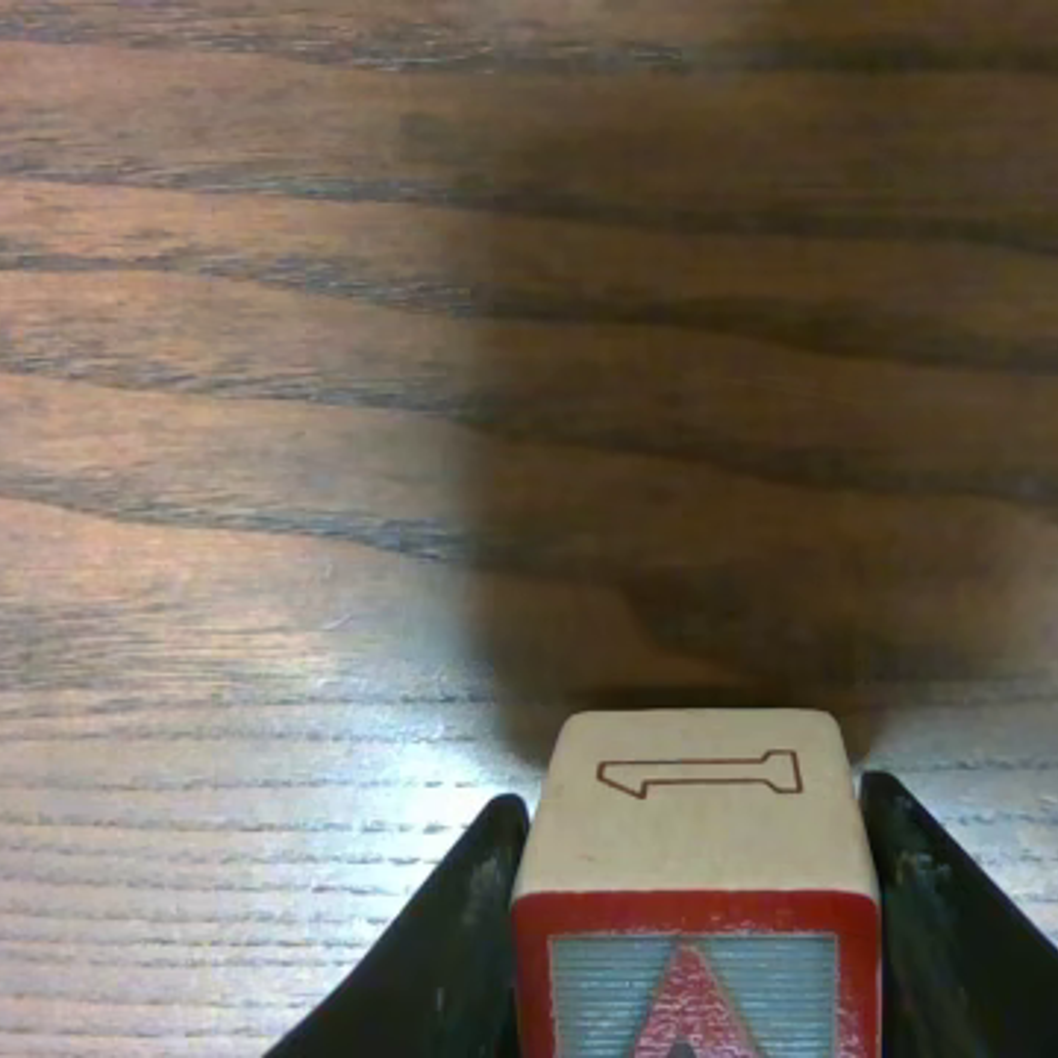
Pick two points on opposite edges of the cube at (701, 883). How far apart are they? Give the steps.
Physical span ≈ 2.9 cm
Opposite edges: (518, 883), (874, 883)
Span in the image = 874 - 518 = 356 px
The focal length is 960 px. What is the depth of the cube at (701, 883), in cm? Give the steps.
Depth = focal length * physical span / span in the image = 960 * 2.9 / 356 = 7.8 cm
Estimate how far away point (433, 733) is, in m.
0.11
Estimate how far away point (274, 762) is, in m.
0.11
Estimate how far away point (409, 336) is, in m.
0.10
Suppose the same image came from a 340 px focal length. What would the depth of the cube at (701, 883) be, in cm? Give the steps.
Depth = focal length * physical span / span in the image = 340 * 2.9 / 356 = 2.8 cm
